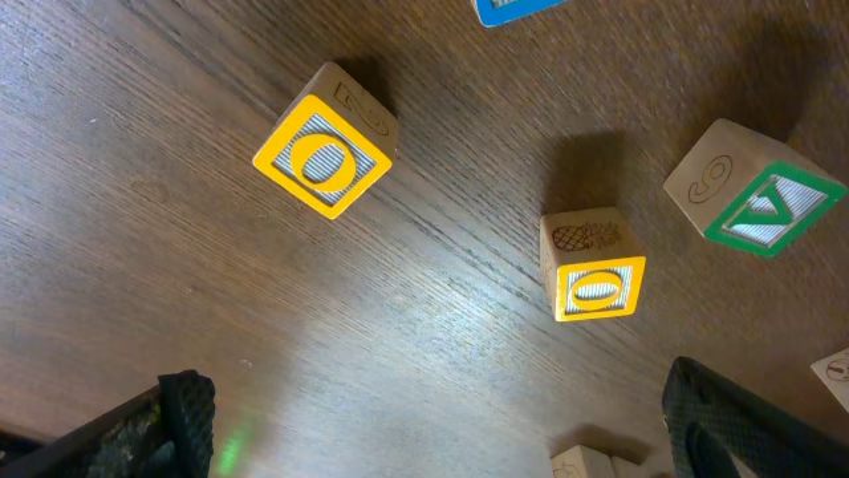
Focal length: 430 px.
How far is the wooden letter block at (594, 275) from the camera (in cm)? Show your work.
Real size ≈ 4.1 cm
Edges: (587, 209), (599, 318)
Size in pixels = √((599 − 587)² + (318 − 209)²) = 110 px
Distance from the camera = focal length × real size ÷ size in pixels = 430 × 4.1 ÷ 110 = 16.0 cm
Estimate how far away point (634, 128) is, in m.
0.149
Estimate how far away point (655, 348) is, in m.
0.225
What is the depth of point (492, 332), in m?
0.218
